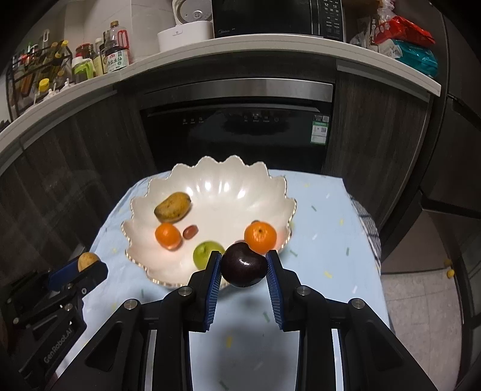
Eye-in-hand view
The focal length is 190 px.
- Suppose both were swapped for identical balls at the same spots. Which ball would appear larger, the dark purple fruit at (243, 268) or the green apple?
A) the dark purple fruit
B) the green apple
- A
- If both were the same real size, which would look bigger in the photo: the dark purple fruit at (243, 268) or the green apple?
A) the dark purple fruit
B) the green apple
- A
